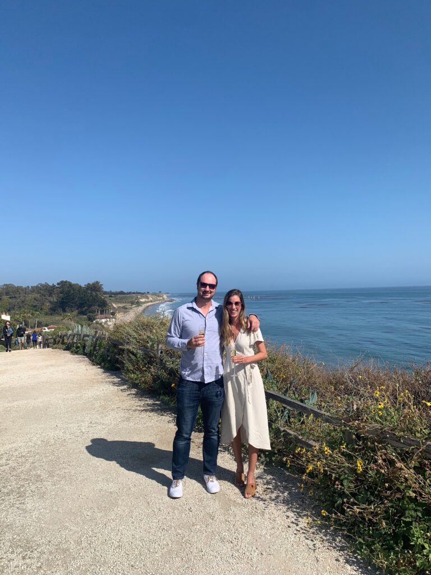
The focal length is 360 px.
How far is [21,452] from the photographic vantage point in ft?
15.3

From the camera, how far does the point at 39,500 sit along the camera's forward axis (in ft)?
11.5

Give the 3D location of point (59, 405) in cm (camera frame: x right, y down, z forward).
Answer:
(-290, 220, 678)

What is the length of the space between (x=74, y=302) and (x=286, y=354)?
71.7 metres

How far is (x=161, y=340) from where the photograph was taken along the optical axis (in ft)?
25.5

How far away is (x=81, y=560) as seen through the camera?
2682 millimetres

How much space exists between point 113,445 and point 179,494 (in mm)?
1666

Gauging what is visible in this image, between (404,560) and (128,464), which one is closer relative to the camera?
(404,560)

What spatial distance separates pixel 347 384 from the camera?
777 centimetres

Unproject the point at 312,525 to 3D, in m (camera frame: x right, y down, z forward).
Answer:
(0.82, 2.01, 3.09)

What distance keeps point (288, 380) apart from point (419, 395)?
261 centimetres

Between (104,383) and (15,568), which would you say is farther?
(104,383)

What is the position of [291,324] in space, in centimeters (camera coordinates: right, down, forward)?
(862, 417, 4134)

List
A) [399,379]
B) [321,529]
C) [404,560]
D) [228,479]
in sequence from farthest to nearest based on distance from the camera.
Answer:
[399,379]
[228,479]
[321,529]
[404,560]

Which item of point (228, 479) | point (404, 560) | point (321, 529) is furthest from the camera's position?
point (228, 479)

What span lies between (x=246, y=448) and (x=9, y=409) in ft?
15.3

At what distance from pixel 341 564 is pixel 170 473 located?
1982 mm

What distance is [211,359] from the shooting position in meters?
3.53

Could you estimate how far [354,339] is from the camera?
27.8m

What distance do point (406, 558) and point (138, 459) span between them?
293 cm

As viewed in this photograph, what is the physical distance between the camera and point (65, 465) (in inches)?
168

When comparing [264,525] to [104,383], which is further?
[104,383]

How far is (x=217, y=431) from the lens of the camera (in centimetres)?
365
